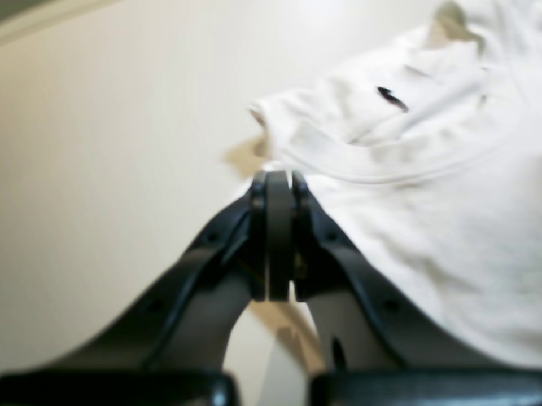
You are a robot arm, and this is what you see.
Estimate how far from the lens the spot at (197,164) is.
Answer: 26.2 centimetres
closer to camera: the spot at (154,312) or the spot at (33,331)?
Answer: the spot at (154,312)
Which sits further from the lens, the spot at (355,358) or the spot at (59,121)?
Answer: the spot at (59,121)
